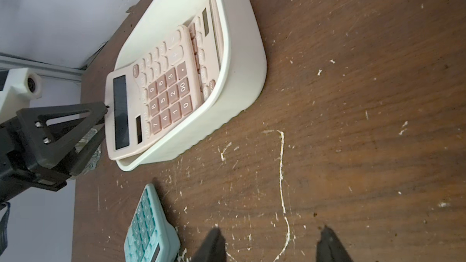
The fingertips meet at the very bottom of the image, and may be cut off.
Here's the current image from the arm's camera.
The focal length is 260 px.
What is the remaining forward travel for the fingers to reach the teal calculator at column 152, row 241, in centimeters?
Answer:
15.5
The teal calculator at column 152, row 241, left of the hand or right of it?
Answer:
left
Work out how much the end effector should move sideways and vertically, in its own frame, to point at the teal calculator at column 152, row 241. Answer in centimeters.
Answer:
15.0 left; 21.2 down
